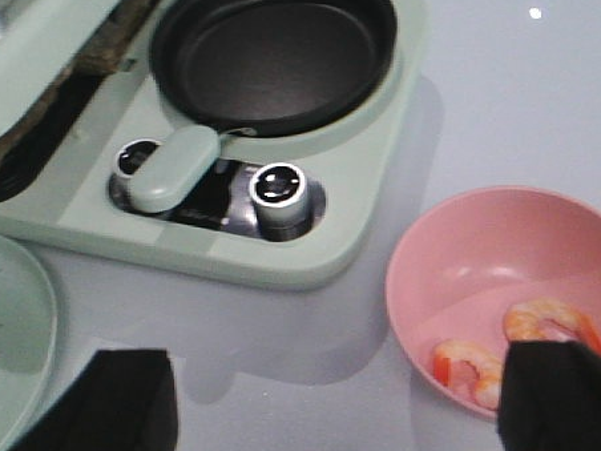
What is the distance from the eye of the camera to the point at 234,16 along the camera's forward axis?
48.0 centimetres

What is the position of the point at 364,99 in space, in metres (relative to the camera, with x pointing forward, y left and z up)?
(0.407, -0.040, 0.079)

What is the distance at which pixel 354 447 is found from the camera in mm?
352

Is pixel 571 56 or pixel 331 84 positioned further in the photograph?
pixel 571 56

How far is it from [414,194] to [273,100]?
11.3cm

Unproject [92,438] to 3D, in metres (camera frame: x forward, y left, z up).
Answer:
(0.082, 0.025, -0.026)

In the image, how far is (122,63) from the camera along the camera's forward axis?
0.463 m

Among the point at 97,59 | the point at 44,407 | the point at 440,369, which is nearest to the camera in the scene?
the point at 440,369

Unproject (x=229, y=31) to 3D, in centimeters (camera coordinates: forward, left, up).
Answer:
(47.3, 5.1, 14.0)

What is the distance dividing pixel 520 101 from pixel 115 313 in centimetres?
32.0

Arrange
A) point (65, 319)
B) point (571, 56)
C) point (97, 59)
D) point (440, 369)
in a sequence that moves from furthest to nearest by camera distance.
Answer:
point (571, 56) → point (97, 59) → point (65, 319) → point (440, 369)

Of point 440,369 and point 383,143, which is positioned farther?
point 383,143

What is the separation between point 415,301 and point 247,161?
12.9 centimetres

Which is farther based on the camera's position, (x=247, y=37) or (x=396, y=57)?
(x=247, y=37)

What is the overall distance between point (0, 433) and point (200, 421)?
0.110m

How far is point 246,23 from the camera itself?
18.73 inches

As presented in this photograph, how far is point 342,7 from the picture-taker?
1.537 feet

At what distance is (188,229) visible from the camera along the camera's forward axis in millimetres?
372

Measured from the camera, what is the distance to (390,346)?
0.381 metres

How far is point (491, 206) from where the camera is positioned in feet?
1.206

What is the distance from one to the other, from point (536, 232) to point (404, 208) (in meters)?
0.092

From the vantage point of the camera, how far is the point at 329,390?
1.217 feet
